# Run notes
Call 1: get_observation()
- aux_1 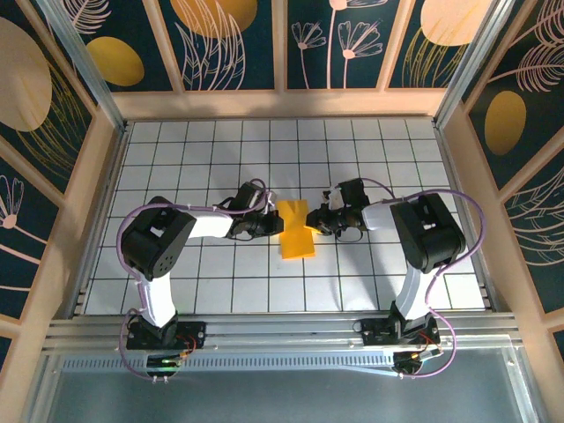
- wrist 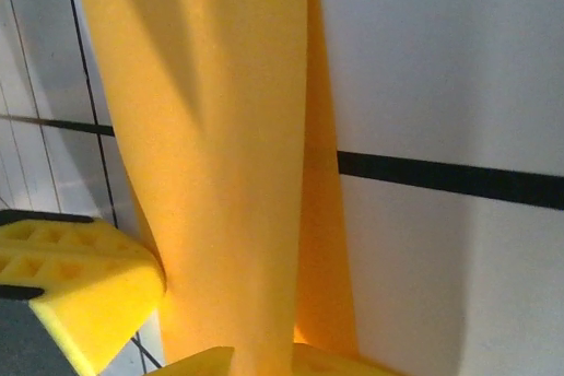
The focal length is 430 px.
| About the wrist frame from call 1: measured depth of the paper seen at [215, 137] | 98 mm |
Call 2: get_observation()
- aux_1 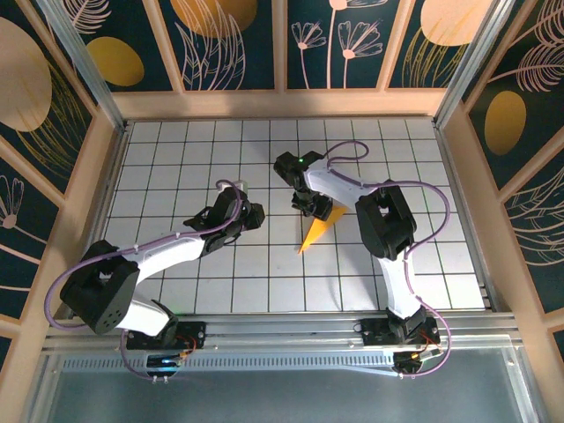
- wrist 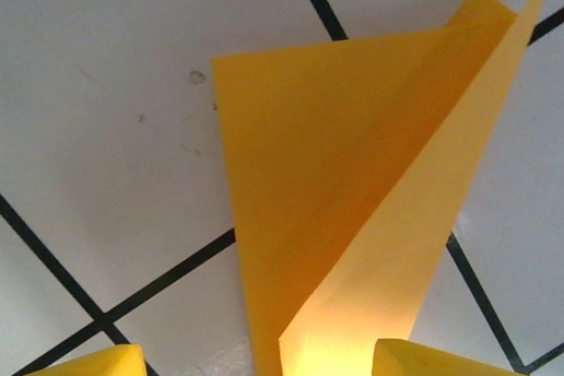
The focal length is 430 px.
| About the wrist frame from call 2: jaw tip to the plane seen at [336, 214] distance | 51 mm |
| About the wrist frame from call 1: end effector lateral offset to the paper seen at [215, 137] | Left 9 mm |
